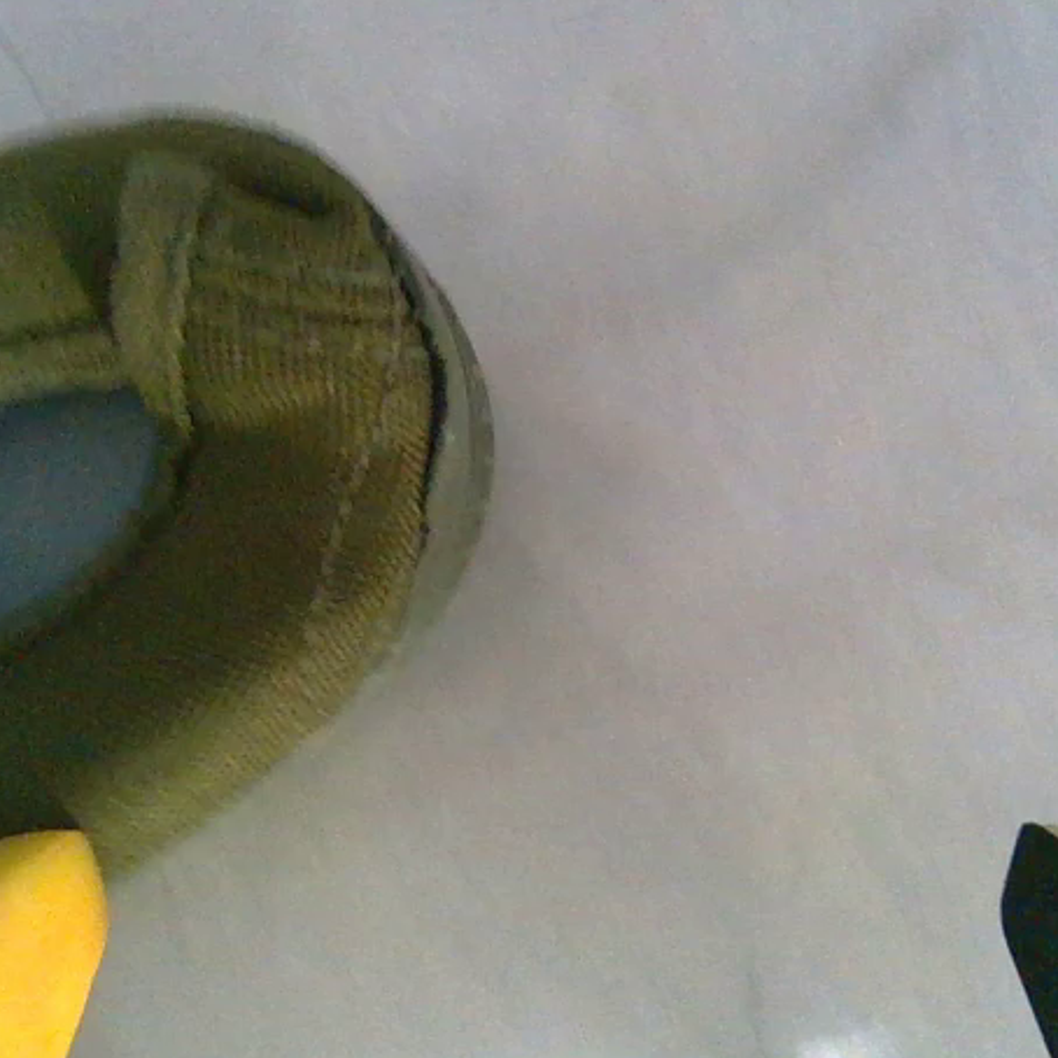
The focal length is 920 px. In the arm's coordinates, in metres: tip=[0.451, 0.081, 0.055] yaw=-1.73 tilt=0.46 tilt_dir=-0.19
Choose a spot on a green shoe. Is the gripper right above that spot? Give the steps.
Green shoe: pixel (189, 283)
Going straight down, the gripper lands at: (548, 774)
Gap right in the picture ≈ -0.037 m
Gap up in the picture ≈ 0.061 m
Picture right, in the arm's axes = (cos(yaw), sin(yaw)) = (cos(-1.73), sin(-1.73)) = (-0.159, -0.987)
Picture up, in the arm's axes = (-sin(yaw), cos(yaw)) = (0.987, -0.159)
Move = gap right × picture right + gap up × picture up = -0.037 × (-0.159, -0.987) + 0.061 × (0.987, -0.159) = (0.066, 0.027) m
New position = tip + move = (0.451, 0.081) + (0.066, 0.027) = (0.517, 0.108) m
Distance to move = √(0.066² + 0.027²) = 0.071 m
Lined up (within 0.02 m)? 0.071 ≥ 0.02, so no
